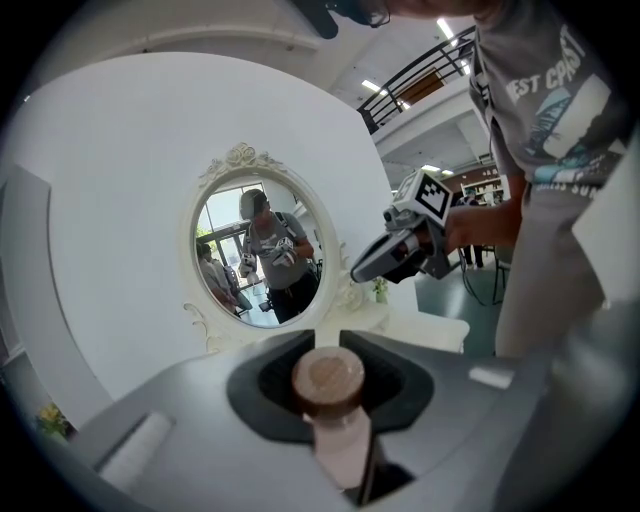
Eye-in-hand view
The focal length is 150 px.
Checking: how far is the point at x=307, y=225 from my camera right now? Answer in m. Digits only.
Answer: 0.616
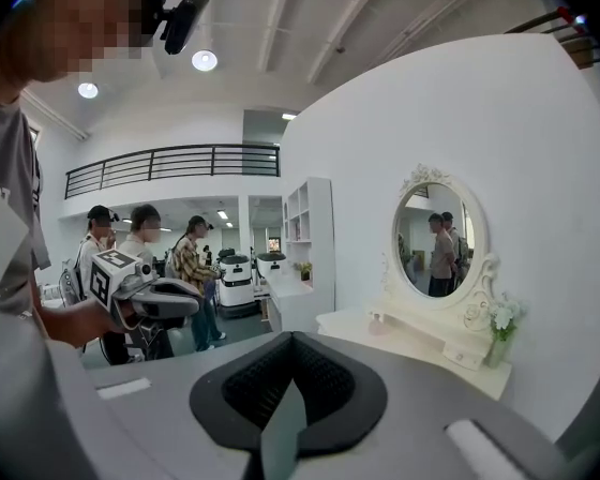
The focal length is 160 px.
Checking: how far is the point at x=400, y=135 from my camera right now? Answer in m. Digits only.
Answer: 0.808
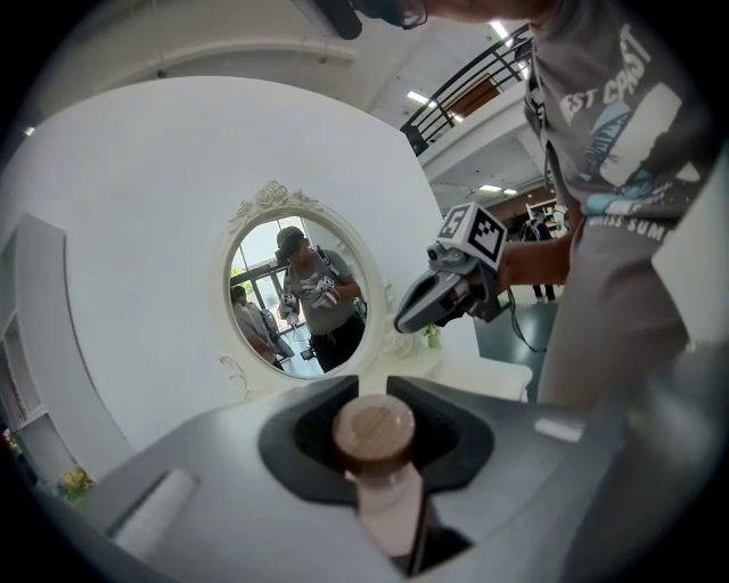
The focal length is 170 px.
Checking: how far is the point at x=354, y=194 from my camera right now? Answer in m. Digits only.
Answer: 0.657
